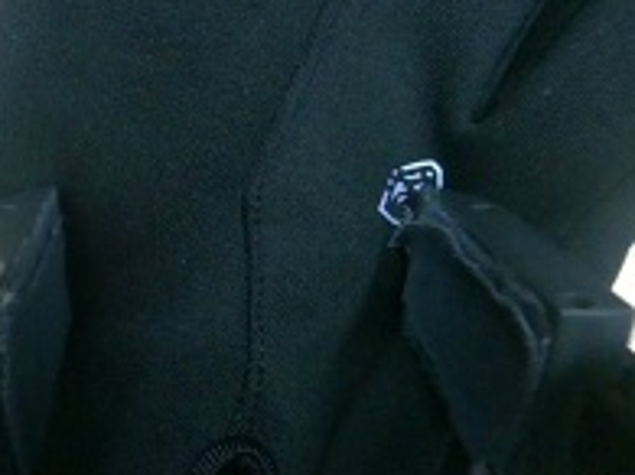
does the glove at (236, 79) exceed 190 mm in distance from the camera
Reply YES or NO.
NO
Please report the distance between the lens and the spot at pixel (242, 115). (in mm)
100 mm
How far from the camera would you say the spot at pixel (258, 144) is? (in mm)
100 mm
